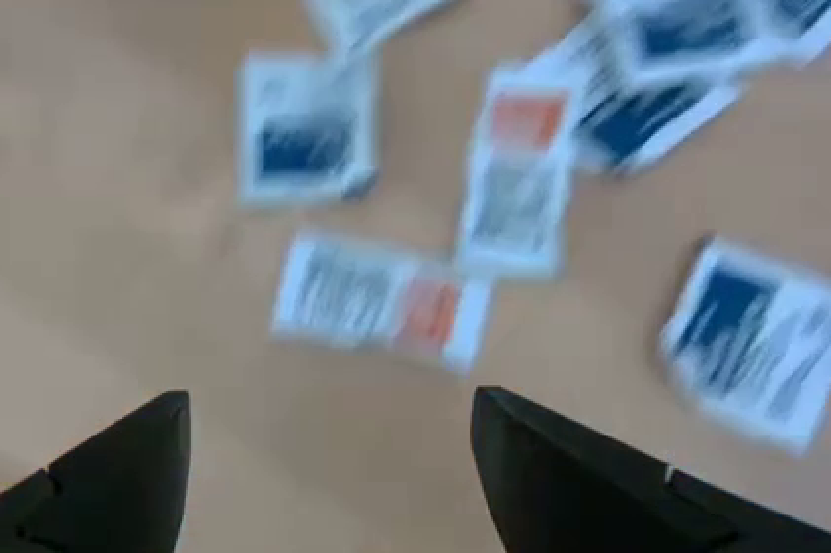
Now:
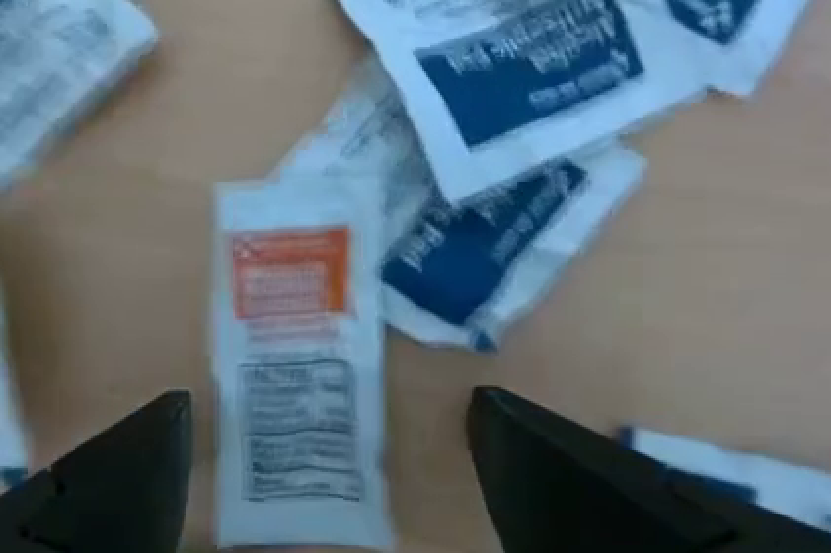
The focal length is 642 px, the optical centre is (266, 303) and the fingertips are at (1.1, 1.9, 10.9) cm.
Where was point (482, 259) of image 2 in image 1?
[630, 136]
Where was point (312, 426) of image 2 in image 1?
[517, 206]
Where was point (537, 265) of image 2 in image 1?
[669, 135]
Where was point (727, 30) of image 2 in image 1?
[809, 22]
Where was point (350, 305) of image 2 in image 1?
[552, 145]
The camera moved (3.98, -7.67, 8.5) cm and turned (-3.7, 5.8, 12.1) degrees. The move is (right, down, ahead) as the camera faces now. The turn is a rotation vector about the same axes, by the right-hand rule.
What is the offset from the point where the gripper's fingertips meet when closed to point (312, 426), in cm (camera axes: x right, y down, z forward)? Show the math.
In image 1: (517, 206)
Lens distortion: small
Without the rotation = (517, 206) rotated by (3.7, -5.8, -12.1) degrees = (419, 124)
Parallax in y = 124 - 426 = -302 px
Pixels from centre = 124 - 303 = -179 px
Depth = (focal length * move down - pixels from centre * move ahead) / parallax = (642 * (-7.67) - (-179) * 8.5) / (-302) = (-4924.14 - (-1521.5)) / (-302) = -3402.64 / (-302) = 11.3 cm
Right of the camera = (x - centre x) * depth / focal length = (312 - 266) * 11.3 / 642 = 0.8 cm
Down from the camera = (y - centre y) * depth / focal length = (426 - 303) * 11.3 / 642 = 2.2 cm
From the fingertips = (right, down, depth) - fingertips = (0.8, 2.2, 11.3) - (1.1, 1.9, 10.9) = (-0.3, 0.3, 0.4) cm
Is that point where the fingertips would close? yes
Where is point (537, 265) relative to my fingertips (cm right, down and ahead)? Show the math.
In image 1: (669, 135)
Lens distortion: small
Without the rotation = (669, 135) rotated by (3.7, -5.8, -12.1) degrees = (546, 28)
Parallax in y = 28 - 265 = -237 px
Pixels from centre = 28 - 303 = -275 px
Depth = (focal length * move down - pixels from centre * move ahead) / parallax = (642 * (-7.67) - (-275) * 8.5) / (-237) = (-4924.14 - (-2337.5)) / (-237) = -2586.64 / (-237) = 10.9 cm
Right of the camera = (x - centre x) * depth / focal length = (537 - 266) * 10.9 / 642 = 4.6 cm
Down from the camera = (y - centre y) * depth / focal length = (265 - 303) * 10.9 / 642 = -0.6 cm
From the fingertips = (right, down, depth) - fingertips = (4.6, -0.6, 10.9) - (1.1, 1.9, 10.9) = (3.5, -2.5, 0.0) cm
Is that point where the fingertips would close? no
